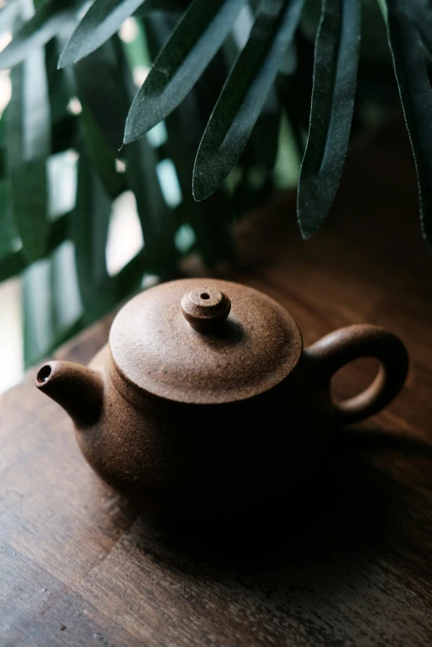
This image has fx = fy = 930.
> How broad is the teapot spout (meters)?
0.019
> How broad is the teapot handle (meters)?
0.038
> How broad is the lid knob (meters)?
0.019
